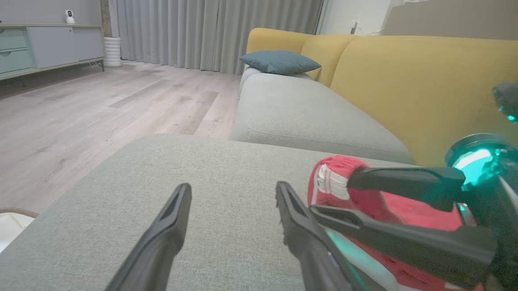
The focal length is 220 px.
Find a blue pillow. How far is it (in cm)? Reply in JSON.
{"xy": [282, 61], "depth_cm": 159.2}
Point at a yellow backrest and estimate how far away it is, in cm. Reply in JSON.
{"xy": [419, 81], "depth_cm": 72.2}
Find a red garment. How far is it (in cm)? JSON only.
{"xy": [409, 215], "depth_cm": 25.6}
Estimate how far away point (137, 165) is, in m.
0.369
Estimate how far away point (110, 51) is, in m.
2.797
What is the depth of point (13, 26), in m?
1.474
